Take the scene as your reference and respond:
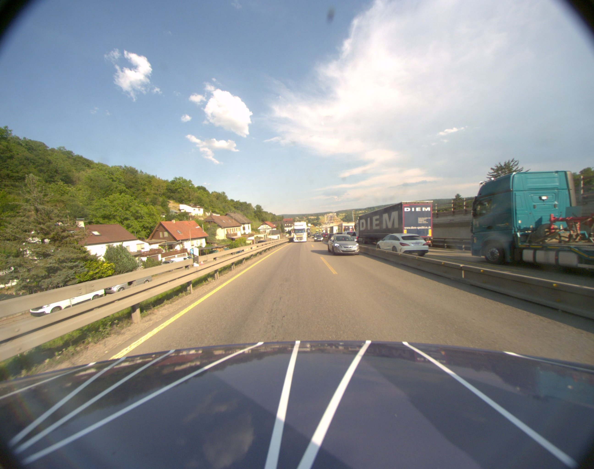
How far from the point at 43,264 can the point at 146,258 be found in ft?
57.3

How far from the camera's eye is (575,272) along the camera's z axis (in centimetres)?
648

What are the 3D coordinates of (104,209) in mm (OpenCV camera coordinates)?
(-40917, -5721, 44138)

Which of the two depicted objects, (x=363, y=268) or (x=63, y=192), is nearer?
(x=363, y=268)

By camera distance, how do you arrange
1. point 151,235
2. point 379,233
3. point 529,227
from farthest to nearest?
point 151,235 > point 379,233 > point 529,227

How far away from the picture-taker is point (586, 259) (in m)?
6.16

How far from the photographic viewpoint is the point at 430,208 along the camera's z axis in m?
17.3

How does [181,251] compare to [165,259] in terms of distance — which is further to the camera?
[181,251]

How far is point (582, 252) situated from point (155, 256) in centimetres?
4887

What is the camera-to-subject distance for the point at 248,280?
7634 mm

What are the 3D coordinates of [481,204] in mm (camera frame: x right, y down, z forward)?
(8531, -1490, 9723)

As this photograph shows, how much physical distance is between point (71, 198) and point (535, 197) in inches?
2721

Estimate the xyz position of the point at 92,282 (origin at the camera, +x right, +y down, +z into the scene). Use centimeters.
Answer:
(-2221, 489, 2255)

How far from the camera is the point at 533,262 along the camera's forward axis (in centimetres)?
757

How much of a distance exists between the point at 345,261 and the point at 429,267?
4823 millimetres

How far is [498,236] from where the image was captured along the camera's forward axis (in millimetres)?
8773

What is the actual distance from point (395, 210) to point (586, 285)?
13636mm

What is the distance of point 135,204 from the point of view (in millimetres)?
48162

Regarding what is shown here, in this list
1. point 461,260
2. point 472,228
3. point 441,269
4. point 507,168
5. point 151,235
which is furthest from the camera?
point 507,168

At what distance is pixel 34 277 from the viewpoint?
66.3 ft

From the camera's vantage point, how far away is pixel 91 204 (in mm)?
52096

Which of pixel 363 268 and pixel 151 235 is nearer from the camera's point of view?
pixel 363 268

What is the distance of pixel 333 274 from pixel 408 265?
3521 mm
